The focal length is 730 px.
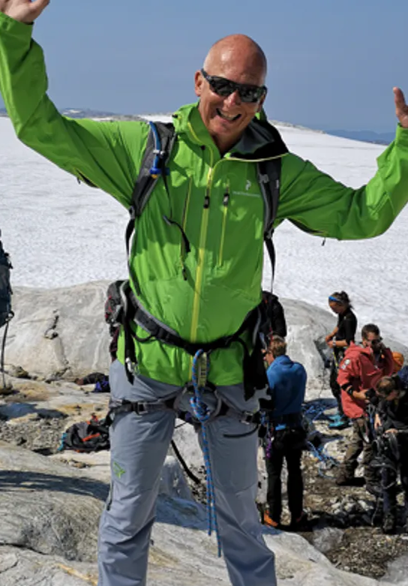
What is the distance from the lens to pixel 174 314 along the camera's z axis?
3179 millimetres

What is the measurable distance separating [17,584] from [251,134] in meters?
2.79

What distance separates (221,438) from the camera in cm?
327

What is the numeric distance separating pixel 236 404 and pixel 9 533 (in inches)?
99.5

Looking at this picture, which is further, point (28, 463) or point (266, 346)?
point (28, 463)

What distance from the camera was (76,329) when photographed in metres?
14.8

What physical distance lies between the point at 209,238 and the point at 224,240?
0.22 feet

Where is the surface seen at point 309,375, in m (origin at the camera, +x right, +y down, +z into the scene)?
(2.04, 1.60, 14.22)

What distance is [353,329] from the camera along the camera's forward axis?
11.9 metres

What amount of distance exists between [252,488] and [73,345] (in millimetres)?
11554

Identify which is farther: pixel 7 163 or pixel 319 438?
pixel 7 163

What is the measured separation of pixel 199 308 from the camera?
3.18m

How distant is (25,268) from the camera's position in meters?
22.7

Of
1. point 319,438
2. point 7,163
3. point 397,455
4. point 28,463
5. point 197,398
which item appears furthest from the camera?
point 7,163

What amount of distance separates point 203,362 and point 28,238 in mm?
25062

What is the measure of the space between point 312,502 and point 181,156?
7.41 meters

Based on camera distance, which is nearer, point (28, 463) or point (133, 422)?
point (133, 422)

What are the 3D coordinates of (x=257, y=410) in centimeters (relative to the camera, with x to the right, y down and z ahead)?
(25, 55, 338)

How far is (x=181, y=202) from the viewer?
317cm

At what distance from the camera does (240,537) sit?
3.35 m

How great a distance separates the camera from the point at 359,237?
134 inches

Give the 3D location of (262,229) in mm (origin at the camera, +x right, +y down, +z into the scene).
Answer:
(254, -275, 3242)

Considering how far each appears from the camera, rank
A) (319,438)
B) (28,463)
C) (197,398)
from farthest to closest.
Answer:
(319,438), (28,463), (197,398)
